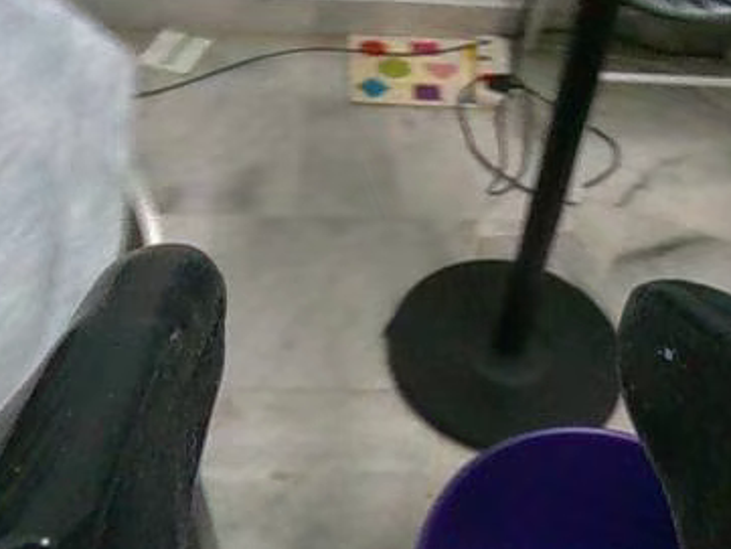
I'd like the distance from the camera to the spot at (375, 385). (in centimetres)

~98.0 centimetres

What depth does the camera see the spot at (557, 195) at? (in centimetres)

~82.1 centimetres

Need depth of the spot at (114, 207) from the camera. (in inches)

~10.7 inches

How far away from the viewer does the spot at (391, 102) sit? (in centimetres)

~131.8 centimetres

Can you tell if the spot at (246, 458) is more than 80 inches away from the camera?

no

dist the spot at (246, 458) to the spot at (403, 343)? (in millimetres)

~234 millimetres

